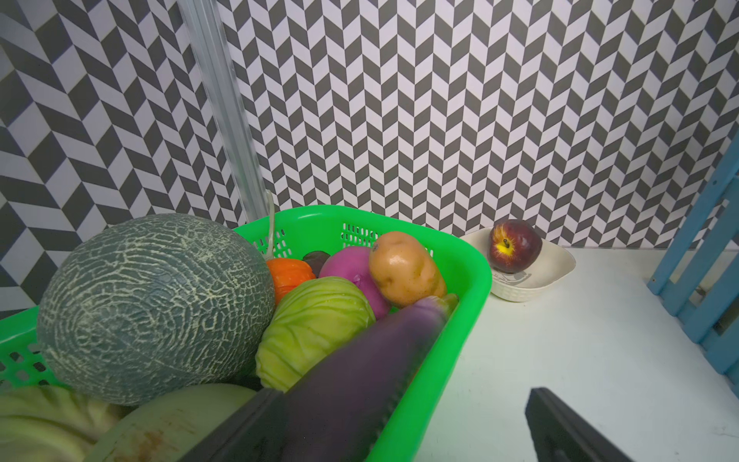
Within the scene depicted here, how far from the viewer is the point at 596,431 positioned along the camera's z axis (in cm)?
6.5

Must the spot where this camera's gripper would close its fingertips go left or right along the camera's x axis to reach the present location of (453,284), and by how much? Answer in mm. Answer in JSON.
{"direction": "right", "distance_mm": 65}

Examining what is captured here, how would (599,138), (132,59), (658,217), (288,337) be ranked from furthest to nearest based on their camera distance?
(658,217)
(599,138)
(132,59)
(288,337)

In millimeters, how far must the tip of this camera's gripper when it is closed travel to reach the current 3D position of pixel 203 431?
82

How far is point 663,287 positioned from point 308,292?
1.449ft

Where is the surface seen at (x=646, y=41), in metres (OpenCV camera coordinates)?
(0.338, -0.243, 0.333)

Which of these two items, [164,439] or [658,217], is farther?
[658,217]

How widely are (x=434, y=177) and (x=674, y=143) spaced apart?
0.351m

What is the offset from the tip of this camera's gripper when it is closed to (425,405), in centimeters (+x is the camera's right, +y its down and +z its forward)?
(2.0, 2.4, 2.9)

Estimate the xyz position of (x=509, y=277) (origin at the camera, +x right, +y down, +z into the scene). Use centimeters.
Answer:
(17.7, 4.8, 36.5)

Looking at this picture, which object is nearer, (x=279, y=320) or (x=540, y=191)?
(x=279, y=320)

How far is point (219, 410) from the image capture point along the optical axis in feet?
0.390

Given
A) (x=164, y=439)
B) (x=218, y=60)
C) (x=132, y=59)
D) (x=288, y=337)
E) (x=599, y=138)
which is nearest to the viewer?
(x=164, y=439)

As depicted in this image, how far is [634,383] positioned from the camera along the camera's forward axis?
0.788ft

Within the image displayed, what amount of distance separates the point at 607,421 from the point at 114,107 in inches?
20.55

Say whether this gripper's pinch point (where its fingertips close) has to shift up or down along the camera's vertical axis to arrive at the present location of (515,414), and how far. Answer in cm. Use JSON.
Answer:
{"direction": "down", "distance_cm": 8.7}

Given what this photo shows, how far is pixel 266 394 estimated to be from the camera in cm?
8.7

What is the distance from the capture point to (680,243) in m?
0.313

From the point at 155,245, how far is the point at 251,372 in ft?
0.318

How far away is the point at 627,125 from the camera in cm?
38.0

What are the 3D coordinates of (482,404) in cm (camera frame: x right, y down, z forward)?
(8.5, 13.4, 22.5)

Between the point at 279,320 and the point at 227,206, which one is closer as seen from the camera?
the point at 279,320

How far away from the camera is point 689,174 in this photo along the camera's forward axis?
398 mm

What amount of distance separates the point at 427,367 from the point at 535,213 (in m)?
0.406

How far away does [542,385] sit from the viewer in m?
0.239

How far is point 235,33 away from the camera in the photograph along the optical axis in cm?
35.5

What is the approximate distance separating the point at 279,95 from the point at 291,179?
12.2cm
